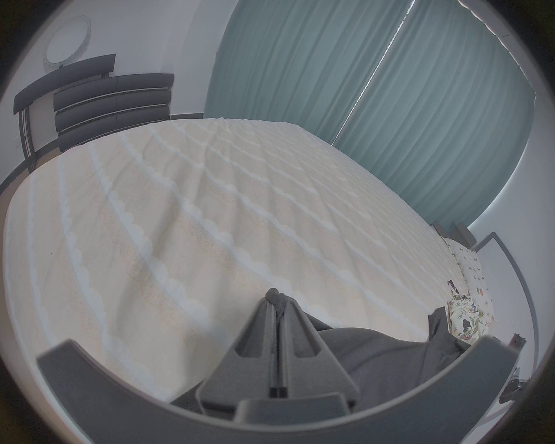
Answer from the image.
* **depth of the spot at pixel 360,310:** 174 millimetres.
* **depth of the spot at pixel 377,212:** 446 millimetres.
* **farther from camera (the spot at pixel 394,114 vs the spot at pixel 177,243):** The spot at pixel 394,114.
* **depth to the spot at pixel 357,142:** 1108 millimetres.
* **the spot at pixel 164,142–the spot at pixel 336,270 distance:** 426 millimetres.
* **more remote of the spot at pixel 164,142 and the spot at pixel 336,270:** The spot at pixel 164,142.
